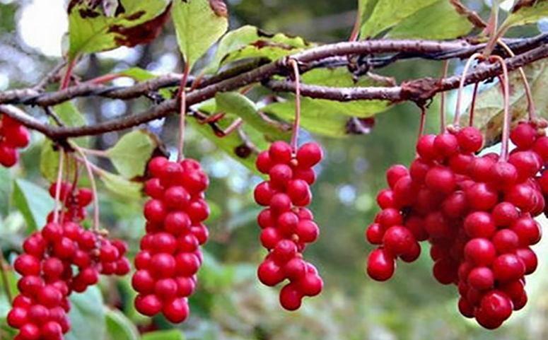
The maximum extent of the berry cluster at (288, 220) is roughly 4.1 cm.
